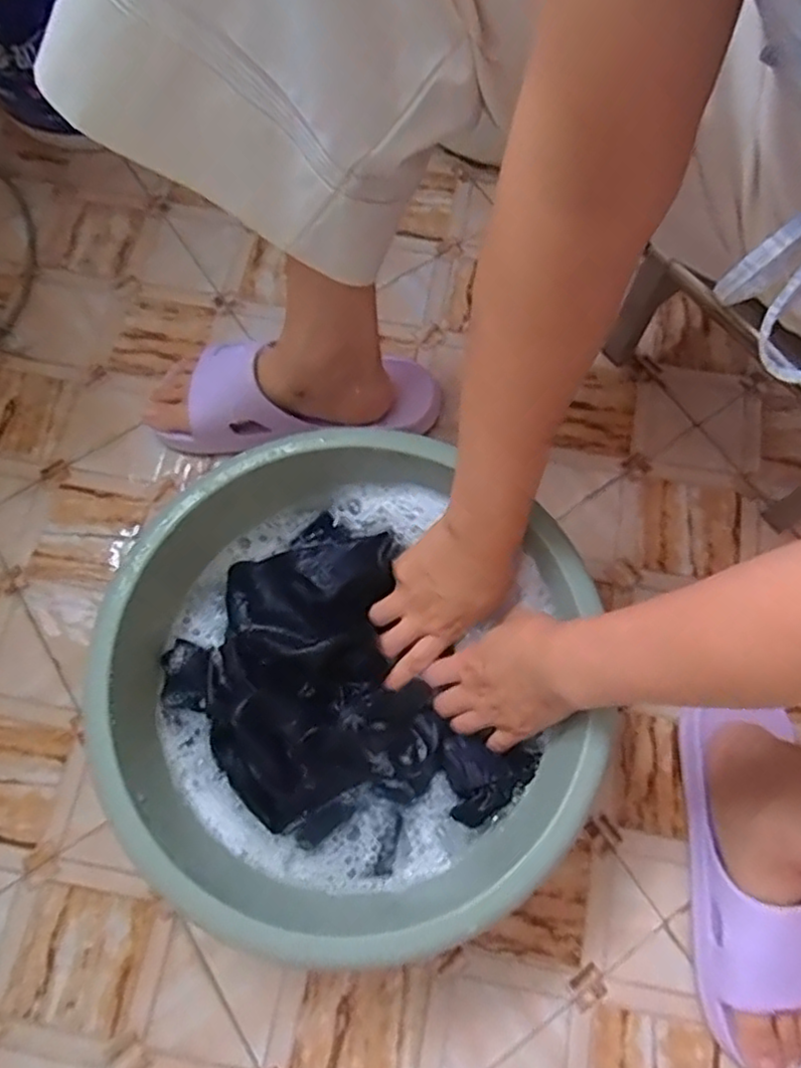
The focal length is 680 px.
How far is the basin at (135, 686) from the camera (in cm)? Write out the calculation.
Edges: (348, 431), (348, 968)
Actual size ≈ 40.4 cm
Size in pixels = 968 - 431 = 537 px
Distance = focal length * actual size / size in pixels = 680 * 40.4 / 537 = 51.2 cm
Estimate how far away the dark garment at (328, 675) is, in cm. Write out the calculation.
Edges: (292, 539), (486, 824)
Actual size ≈ 24.9 cm
Size in pixels = sqrt((486 - 292)^2 + (824 - 539)^2) = 345 px
Distance = focal length * actual size / size in pixels = 680 * 24.9 / 345 = 49.1 cm
